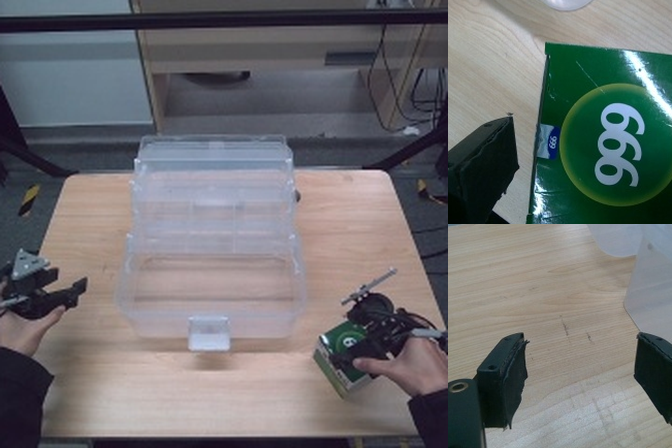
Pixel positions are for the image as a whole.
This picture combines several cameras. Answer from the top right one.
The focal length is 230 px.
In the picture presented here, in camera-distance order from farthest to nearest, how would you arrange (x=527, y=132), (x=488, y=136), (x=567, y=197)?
(x=527, y=132) → (x=567, y=197) → (x=488, y=136)

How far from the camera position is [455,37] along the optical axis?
200 mm

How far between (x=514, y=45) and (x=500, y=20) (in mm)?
24

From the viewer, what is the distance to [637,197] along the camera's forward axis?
0.308 ft

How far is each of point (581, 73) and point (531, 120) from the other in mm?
95

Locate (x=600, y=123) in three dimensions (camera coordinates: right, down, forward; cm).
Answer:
(1.8, 0.5, 9.8)

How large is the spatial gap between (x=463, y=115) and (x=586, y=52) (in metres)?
0.137

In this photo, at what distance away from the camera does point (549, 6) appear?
18.4cm

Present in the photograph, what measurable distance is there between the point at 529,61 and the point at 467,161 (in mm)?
131

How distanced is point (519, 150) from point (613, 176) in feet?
0.351

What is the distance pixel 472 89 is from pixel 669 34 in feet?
0.538

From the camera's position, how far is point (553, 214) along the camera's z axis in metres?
0.103

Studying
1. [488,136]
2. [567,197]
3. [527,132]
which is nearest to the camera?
[488,136]

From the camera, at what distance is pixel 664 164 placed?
9.1 centimetres

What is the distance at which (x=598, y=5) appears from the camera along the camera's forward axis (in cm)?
17.5

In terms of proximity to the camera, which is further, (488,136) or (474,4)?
(474,4)

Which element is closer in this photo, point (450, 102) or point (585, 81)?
point (585, 81)

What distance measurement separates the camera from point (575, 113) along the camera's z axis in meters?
0.100

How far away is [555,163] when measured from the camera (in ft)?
0.336

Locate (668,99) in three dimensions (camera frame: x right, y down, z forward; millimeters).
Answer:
(47, -5, 91)

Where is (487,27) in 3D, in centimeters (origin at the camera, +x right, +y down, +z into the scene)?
(-5.8, -6.9, 19.4)

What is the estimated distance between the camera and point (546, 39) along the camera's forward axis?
18.4 cm

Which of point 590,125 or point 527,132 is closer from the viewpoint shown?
point 590,125
